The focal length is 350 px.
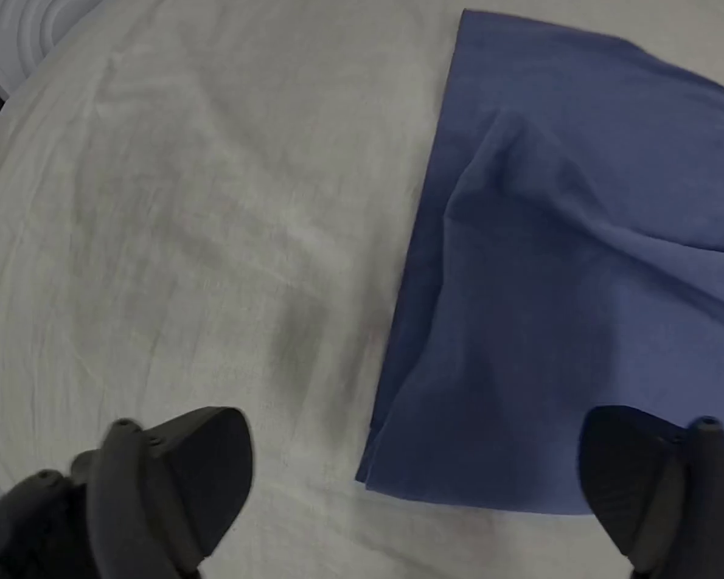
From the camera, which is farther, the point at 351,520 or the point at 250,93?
the point at 250,93

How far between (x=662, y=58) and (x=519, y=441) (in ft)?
1.091

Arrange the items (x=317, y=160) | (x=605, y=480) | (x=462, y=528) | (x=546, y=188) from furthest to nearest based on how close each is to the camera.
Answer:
(x=317, y=160), (x=546, y=188), (x=462, y=528), (x=605, y=480)

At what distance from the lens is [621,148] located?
0.511 feet

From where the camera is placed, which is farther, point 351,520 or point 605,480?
point 351,520

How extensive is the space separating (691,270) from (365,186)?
7.47 inches

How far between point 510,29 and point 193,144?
25.8cm

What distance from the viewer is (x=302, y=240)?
0.173 metres

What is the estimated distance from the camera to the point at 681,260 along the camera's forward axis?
0.132 metres

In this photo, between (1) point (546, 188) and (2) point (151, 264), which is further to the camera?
(2) point (151, 264)

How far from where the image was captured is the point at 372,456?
0.450 feet

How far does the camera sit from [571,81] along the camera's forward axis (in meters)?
0.176

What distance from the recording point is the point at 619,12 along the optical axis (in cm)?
19.8

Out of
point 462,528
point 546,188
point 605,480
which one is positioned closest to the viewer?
point 605,480

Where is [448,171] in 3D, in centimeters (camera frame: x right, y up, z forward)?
(4.5, 6.2, 16.9)

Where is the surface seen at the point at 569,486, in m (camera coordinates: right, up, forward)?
(0.085, -0.090, 0.117)

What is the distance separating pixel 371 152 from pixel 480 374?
0.426 feet

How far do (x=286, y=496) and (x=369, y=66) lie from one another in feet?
0.851

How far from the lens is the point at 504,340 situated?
0.141 m

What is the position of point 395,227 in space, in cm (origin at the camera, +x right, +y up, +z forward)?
(1.6, 3.0, 16.6)

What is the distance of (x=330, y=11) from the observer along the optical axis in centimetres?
24.3

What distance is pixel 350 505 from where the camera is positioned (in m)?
0.133

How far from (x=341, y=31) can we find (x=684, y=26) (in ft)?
1.281
